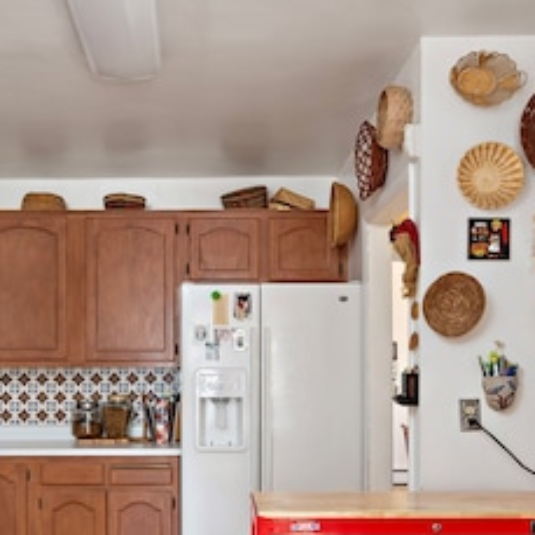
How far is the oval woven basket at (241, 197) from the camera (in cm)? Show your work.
Endpoints: (219, 199), (267, 196)
Actual span ≈ 27.0 cm
Span in the image = √((267 − 219)² + (199 − 196)²) = 48 px
Focal length ≈ 800 px
Distance from the camera = focal length × actual span / span in the image = 800 × 27.0 / 48 = 450.0 cm
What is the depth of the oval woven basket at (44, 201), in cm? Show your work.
Endpoints: (20, 203), (66, 203)
Actual span ≈ 26.1 cm
Span in the image = 66 − 20 = 46 px
Distance from the camera = focal length × actual span / span in the image = 800 × 26.1 / 46 = 453.9 cm
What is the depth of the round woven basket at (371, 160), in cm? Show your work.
Endpoints: (366, 119), (366, 200)
Actual span ≈ 35.7 cm
Span in the image = 200 − 119 = 81 px
Distance from the camera = focal length × actual span / span in the image = 800 × 35.7 / 81 = 352.6 cm
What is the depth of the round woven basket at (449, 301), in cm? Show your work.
Endpoints: (453, 271), (453, 339)
Actual span ≈ 24.1 cm
Span in the image = 339 − 271 = 68 px
Distance from the camera = focal length × actual span / span in the image = 800 × 24.1 / 68 = 283.5 cm
